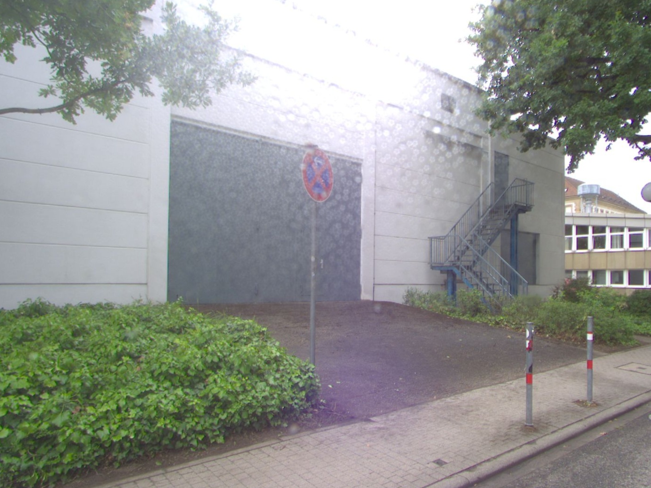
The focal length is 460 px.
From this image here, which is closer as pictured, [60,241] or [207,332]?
[207,332]

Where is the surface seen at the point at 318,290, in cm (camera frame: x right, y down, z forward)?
(-20, 129, 1327)

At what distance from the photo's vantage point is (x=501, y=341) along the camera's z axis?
8952mm

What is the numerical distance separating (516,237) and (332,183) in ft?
47.4

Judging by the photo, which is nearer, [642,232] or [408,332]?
[408,332]

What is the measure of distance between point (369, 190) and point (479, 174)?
6014mm

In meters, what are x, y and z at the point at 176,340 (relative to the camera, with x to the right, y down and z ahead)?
(-1.64, 1.03, 5.21)

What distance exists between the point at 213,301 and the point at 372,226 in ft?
18.1

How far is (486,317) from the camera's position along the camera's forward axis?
11351 millimetres

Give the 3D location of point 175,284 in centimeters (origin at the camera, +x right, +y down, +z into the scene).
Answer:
(-346, 91, 1094)

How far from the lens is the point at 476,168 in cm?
1789

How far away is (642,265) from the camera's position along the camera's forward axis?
29.7 metres

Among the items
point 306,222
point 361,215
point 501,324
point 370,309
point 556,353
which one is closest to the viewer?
point 556,353

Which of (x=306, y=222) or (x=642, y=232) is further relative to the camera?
(x=642, y=232)

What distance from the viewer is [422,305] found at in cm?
1290

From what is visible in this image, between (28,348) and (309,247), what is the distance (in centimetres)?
924

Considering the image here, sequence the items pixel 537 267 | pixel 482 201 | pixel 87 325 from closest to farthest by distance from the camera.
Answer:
pixel 87 325 < pixel 482 201 < pixel 537 267

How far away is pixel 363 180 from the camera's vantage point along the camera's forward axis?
14.4 meters

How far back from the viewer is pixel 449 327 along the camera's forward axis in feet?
33.5

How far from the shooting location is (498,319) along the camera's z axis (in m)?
11.0

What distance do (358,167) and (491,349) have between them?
301 inches

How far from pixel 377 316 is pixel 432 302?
3.13 meters

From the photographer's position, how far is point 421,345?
26.9ft
